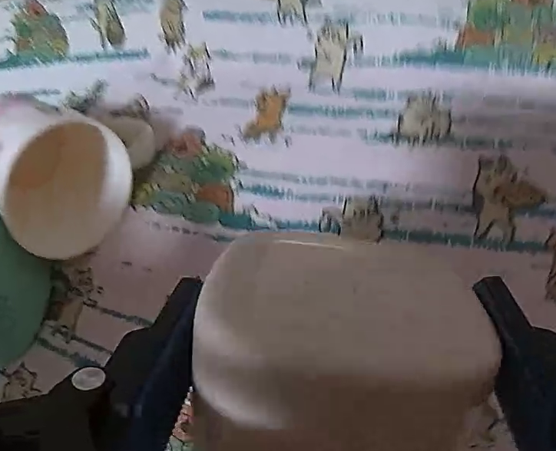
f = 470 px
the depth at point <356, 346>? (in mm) About 88 mm from the camera.
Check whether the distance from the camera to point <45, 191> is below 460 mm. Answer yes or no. Yes
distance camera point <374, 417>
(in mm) I'd say 84 mm.
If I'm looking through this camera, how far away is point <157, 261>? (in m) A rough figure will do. Somewhere near 0.25 m.
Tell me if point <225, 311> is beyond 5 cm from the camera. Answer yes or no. Yes
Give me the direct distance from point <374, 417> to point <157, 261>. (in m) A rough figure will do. Around 0.19 m, point to point.
